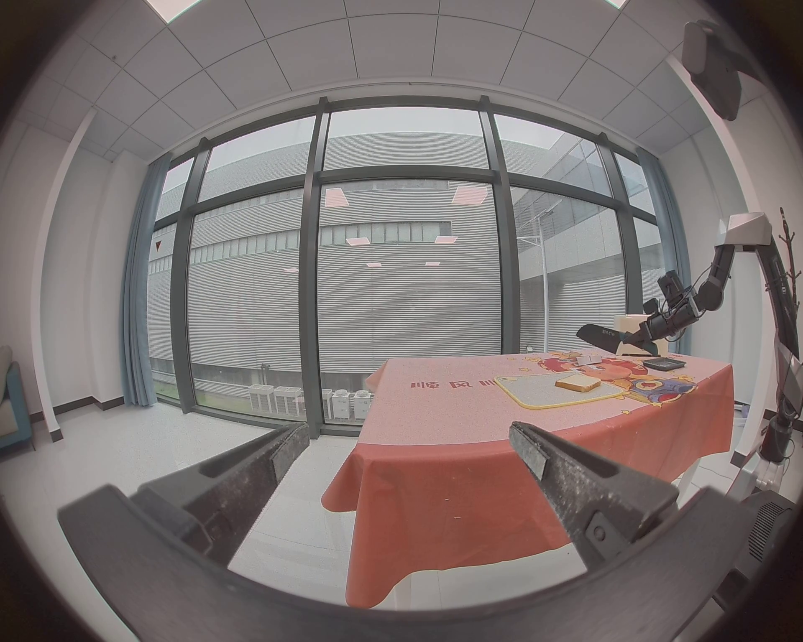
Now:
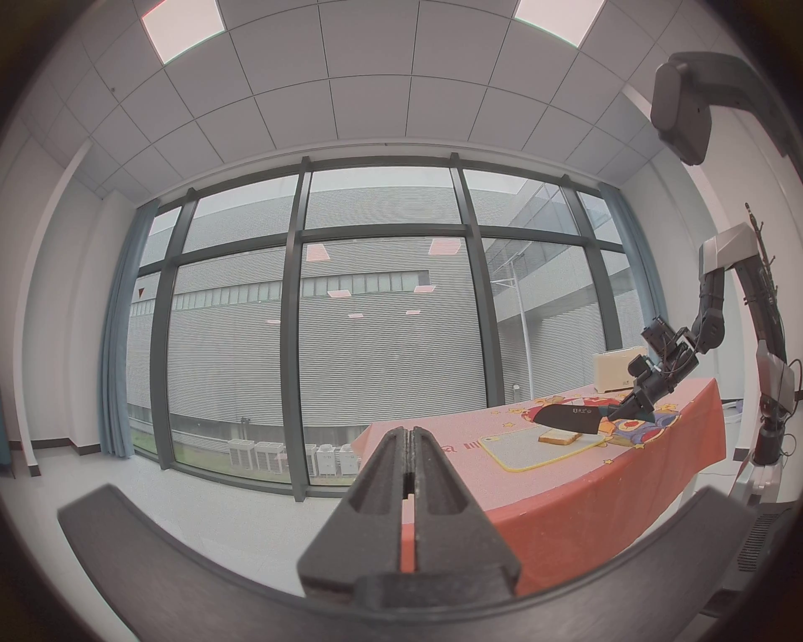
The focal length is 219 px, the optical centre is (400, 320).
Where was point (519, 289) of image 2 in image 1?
[544, 249]
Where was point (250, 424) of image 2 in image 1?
[270, 370]
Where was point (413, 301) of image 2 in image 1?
[433, 252]
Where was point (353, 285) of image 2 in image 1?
[372, 234]
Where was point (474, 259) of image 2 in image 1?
[501, 209]
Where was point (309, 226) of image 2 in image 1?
[327, 168]
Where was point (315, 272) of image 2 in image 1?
[333, 220]
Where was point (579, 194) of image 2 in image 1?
[616, 156]
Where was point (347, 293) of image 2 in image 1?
[366, 241]
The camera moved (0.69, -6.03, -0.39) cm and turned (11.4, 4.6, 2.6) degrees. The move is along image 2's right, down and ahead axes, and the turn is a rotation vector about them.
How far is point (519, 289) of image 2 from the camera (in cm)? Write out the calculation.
Same point in image 1: (544, 249)
Lens distortion: too large to triangulate
Depth: about 171.4 cm
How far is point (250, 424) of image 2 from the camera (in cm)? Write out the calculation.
Same point in image 1: (270, 370)
Lens distortion: too large to triangulate
Depth: about 140.5 cm
